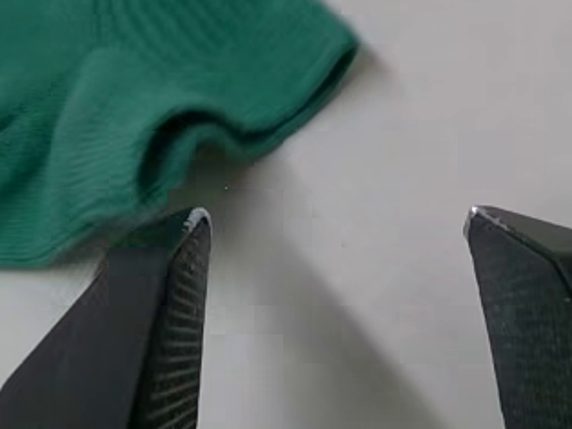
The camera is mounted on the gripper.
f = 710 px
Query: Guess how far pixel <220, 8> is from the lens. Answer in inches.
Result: approximately 5.7 in
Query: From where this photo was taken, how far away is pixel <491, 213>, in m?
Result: approximately 0.093 m
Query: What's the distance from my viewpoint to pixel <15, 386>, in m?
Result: approximately 0.065 m
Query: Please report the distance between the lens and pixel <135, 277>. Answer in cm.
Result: approximately 7.3 cm
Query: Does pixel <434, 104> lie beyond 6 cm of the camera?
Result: yes
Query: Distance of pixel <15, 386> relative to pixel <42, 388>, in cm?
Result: approximately 0.3 cm
